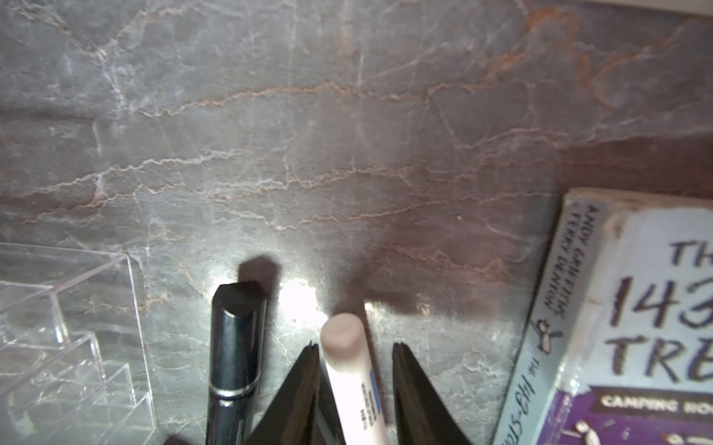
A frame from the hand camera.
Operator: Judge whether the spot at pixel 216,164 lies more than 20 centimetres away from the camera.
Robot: No
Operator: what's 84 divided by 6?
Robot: 84 divided by 6 is 14.
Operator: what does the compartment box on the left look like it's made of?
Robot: It looks like clear plastic.
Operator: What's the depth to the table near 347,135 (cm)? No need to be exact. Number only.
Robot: 9
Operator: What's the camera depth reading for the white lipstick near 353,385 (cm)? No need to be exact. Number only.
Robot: 10
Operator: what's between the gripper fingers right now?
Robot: a white tube with a rounded end
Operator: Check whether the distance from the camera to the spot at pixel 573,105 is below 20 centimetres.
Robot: Yes
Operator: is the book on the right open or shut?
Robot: shut
